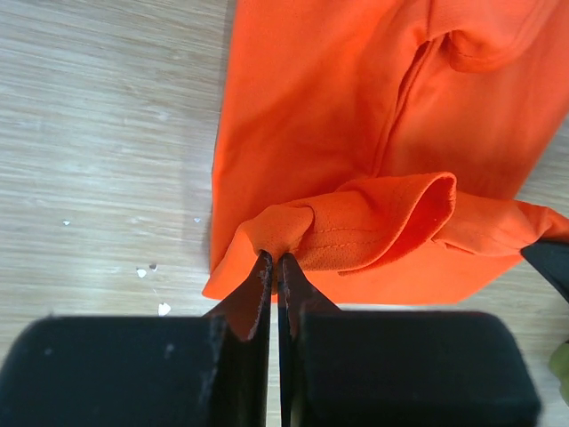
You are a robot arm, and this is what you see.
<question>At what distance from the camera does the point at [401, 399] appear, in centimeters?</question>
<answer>2.9 centimeters.</answer>
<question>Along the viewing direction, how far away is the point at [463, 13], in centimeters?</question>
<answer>Somewhere near 16.7 centimeters.</answer>
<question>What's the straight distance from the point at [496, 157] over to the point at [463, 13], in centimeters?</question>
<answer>Looks like 10.4 centimeters.</answer>
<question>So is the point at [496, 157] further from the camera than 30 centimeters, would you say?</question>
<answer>No</answer>
